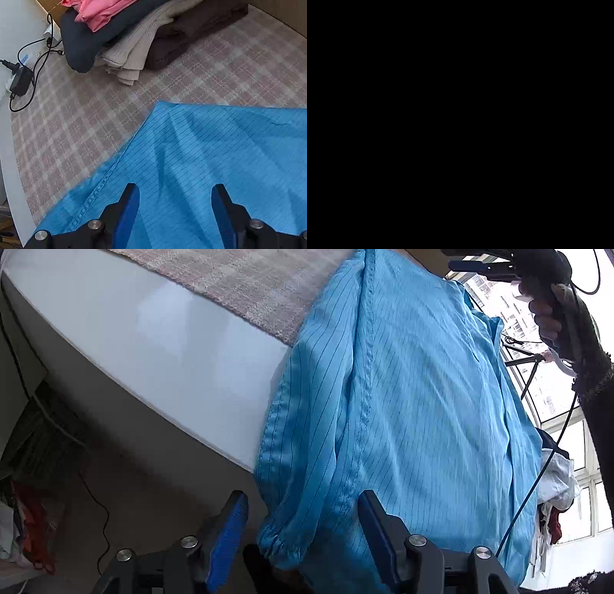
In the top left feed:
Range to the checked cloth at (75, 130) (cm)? About 30.6 cm from the camera.
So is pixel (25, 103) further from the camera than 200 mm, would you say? yes
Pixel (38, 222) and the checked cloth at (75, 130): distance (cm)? Around 18.7 cm.
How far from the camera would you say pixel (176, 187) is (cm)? Pixel (176, 187) sits about 21.7 cm away.
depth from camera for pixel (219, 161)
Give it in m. It's roughly 0.214 m from the lens.
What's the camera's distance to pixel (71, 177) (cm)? Maybe 27.4 cm.
